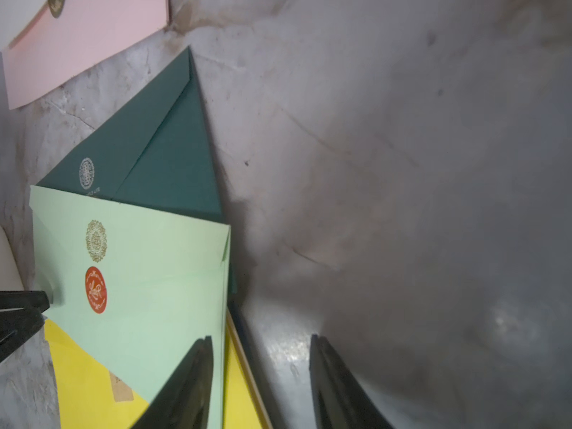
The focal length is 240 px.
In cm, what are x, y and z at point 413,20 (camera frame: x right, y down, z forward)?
(3.7, -5.4, 7.6)

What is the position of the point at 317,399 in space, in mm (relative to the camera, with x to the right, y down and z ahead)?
(11, 61, 88)

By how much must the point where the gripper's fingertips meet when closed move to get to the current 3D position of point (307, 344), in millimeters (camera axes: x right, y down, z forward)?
(18, 1, 8)

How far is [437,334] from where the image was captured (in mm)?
83

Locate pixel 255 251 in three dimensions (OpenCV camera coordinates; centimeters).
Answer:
(-1.4, 1.5, 10.7)

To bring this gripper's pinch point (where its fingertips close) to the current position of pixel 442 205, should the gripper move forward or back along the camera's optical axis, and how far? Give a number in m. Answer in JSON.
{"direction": "back", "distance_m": 0.017}

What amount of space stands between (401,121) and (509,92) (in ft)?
0.081

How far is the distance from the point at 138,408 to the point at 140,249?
9.6 cm

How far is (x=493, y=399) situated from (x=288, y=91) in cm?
11.5

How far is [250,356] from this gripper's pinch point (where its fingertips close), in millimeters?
26

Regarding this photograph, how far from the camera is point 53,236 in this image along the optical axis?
0.181 meters

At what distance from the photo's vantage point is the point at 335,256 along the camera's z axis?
93mm

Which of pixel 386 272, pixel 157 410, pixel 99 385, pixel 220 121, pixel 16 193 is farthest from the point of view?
pixel 16 193

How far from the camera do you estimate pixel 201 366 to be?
7.6 cm

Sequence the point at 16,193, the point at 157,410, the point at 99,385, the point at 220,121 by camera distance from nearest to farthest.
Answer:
the point at 157,410, the point at 220,121, the point at 99,385, the point at 16,193

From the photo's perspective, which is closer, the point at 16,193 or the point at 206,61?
the point at 206,61

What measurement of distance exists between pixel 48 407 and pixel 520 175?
16.78 inches

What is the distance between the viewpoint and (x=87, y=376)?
169 mm

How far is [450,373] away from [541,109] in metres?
0.074

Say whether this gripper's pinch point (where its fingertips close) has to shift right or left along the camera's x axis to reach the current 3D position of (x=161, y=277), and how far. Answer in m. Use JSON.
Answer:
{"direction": "left", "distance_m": 0.059}

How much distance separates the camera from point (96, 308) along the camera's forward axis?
0.514 ft

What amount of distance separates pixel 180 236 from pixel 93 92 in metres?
0.116

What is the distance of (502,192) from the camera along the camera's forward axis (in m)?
0.073

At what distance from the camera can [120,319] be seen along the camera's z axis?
0.144m

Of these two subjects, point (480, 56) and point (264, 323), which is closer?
point (480, 56)

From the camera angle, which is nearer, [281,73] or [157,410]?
[157,410]

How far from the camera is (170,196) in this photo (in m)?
0.122
